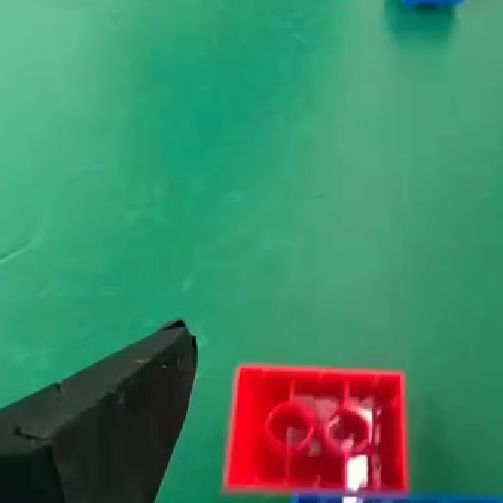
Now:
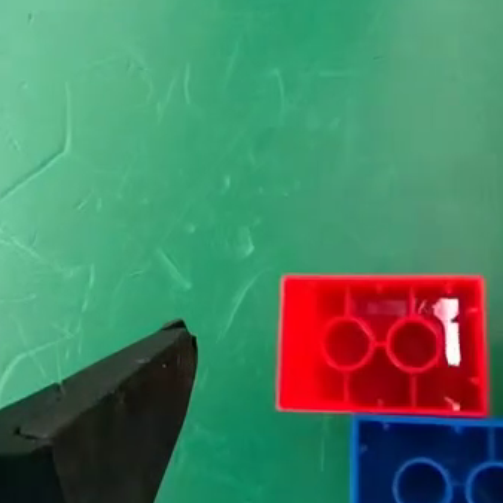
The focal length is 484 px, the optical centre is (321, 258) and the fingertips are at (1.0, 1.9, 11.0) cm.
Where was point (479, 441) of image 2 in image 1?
out of view
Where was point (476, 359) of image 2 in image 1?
[398, 444]
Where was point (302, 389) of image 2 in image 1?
[249, 467]
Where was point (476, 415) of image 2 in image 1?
[400, 492]
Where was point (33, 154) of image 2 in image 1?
out of view
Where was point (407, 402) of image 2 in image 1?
[340, 480]
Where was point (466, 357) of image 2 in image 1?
[388, 444]
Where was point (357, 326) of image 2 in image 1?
[300, 413]
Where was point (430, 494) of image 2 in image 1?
out of view
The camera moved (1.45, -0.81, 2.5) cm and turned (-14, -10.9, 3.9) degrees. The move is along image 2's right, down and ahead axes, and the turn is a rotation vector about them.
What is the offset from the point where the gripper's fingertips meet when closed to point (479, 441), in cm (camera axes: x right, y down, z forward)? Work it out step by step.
In image 1: out of view, so can't triangulate
Estimated depth ≈ 12.2 cm
Right of the camera = (x - centre x) · depth / focal length = (479 - 321) · 12.2 / 484 = 4.0 cm
Down from the camera = (y - centre y) · depth / focal length = (441 - 258) · 12.2 / 484 = 4.6 cm
From the fingertips = (right, down, depth) - fingertips = (4.0, 4.6, 12.2) - (1.0, 1.9, 11.0) = (3.0, 2.7, 1.2) cm
Is that point where the fingertips would close? no
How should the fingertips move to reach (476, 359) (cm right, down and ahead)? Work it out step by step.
In image 1: (398, 444)
Lens distortion: small
With the camera's turn undone = (398, 444) rotated by (14, 10.9, -3.9) degrees = (498, 315)
Disparity in y = 315 - 359 = -44 px
Pixels from centre = 315 - 258 = 57 px
Depth = (focal length · move down - pixels from centre · move ahead) / disparity = (484 · (-0.81) - 57 · 2.5) / (-44) = (-392.04 - 142.5) / (-44) = -534.54 / (-44) = 12.1 cm
Right of the camera = (x - centre x) · depth / focal length = (476 - 321) · 12.1 / 484 = 3.9 cm
Down from the camera = (y - centre y) · depth / focal length = (359 - 258) · 12.1 / 484 = 2.5 cm
From the fingertips = (right, down, depth) - fingertips = (3.9, 2.5, 12.1) - (1.0, 1.9, 11.0) = (2.9, 0.6, 1.1) cm
Is that point where the fingertips would close? maybe
